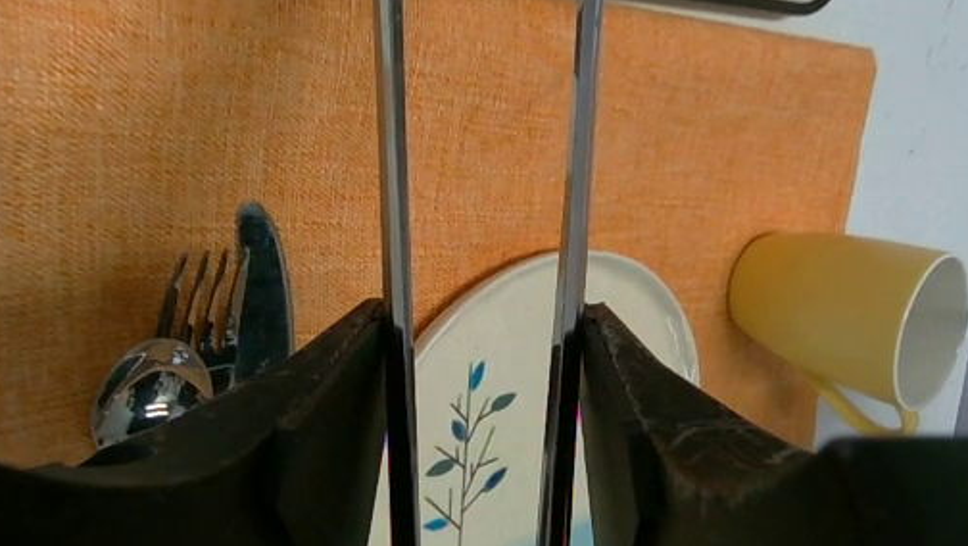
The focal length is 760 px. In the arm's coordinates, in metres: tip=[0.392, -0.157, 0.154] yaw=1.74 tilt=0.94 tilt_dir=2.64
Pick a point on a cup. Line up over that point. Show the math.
Cup: at (869, 314)
Going straight down, the gripper lands at: (244, 226)
Error right in the picture: about 0.261 m
Error up in the picture: about -0.063 m
Picture right, in the arm's axes = (cos(yaw), sin(yaw)) = (cos(1.74), sin(1.74)) = (-0.168, 0.986)
Picture up, in the arm's axes = (-sin(yaw), cos(yaw)) = (-0.986, -0.168)
Move = error right * picture right + error up * picture up = 0.261 * (-0.168, 0.986) + (-0.063) * (-0.986, -0.168) = (0.018, 0.268) m
New position = tip + move = (0.392, -0.157) + (0.018, 0.268) = (0.410, 0.111) m
Length of the move = sqrt(0.018^2 + 0.268^2) = 0.269 m
Lined up before moving (within 0.02 m)? 0.269 >= 0.02, so no
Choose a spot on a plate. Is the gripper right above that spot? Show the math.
Plate: at (481, 356)
Going straight down, the gripper lands at: (244, 226)
Error right in the picture: about 0.094 m
Error up in the picture: about -0.067 m
Picture right, in the arm's axes = (cos(yaw), sin(yaw)) = (cos(1.74), sin(1.74)) = (-0.168, 0.986)
Picture up, in the arm's axes = (-sin(yaw), cos(yaw)) = (-0.986, -0.168)
Move = error right * picture right + error up * picture up = 0.094 * (-0.168, 0.986) + (-0.067) * (-0.986, -0.168) = (0.050, 0.104) m
New position = tip + move = (0.392, -0.157) + (0.050, 0.104) = (0.442, -0.053) m
Length of the move = sqrt(0.050^2 + 0.104^2) = 0.115 m
Lined up (within 0.02 m)? 0.115 >= 0.02, so no
